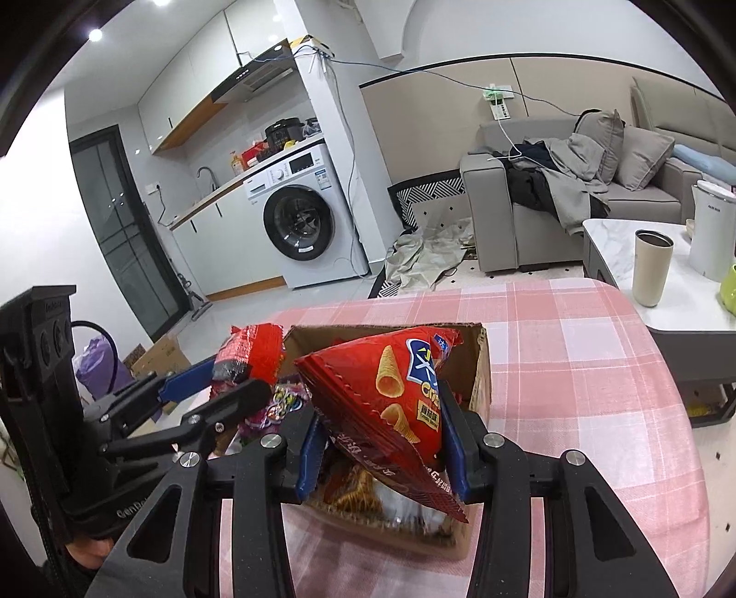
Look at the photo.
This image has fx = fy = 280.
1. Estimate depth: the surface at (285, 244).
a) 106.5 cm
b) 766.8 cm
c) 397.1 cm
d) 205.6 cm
d
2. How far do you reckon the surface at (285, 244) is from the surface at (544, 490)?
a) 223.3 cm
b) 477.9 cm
a
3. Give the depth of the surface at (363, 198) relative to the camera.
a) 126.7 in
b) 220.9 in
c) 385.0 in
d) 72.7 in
d
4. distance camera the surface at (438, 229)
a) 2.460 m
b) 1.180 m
a
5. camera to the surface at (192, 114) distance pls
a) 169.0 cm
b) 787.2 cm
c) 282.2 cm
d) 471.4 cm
a
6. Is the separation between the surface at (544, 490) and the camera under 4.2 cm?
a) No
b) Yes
a
